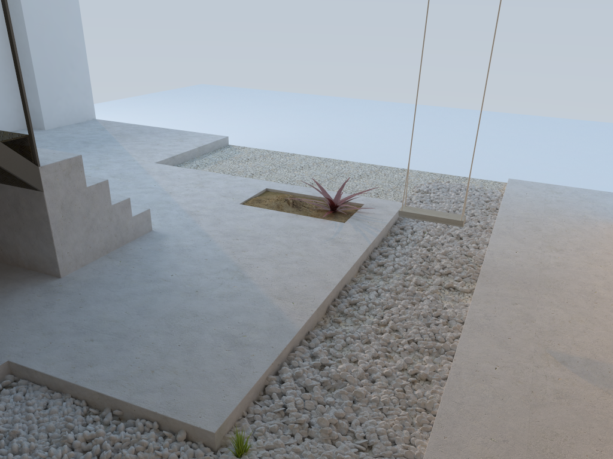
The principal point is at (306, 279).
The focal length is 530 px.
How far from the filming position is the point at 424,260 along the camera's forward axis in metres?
4.11

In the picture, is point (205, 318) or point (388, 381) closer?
point (388, 381)

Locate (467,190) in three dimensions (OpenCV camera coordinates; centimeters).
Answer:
(110, -60, 360)

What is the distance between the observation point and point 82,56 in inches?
300

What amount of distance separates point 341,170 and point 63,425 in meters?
4.70

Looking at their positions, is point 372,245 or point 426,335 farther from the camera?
point 372,245

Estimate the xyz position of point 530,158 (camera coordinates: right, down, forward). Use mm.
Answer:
(4179, -2260, 9878)

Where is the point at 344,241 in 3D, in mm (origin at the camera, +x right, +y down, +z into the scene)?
(296, -293, 4112)

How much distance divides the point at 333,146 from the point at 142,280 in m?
7.44

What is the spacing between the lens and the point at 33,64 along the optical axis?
691cm

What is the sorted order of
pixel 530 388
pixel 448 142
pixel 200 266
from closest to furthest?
1. pixel 530 388
2. pixel 200 266
3. pixel 448 142

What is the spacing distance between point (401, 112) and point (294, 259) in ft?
37.1

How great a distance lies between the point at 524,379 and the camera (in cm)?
272

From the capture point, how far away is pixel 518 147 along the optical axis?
10.7 m

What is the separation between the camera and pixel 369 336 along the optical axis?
3.08 metres

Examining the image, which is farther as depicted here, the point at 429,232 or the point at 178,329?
the point at 429,232

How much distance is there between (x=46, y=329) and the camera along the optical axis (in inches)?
114

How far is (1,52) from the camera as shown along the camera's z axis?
6.78 metres

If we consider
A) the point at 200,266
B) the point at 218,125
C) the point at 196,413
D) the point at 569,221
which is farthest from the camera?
the point at 218,125

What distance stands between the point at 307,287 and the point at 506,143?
360 inches

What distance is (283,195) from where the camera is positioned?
16.1ft

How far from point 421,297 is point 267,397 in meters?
1.43

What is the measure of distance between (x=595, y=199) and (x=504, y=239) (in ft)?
5.90
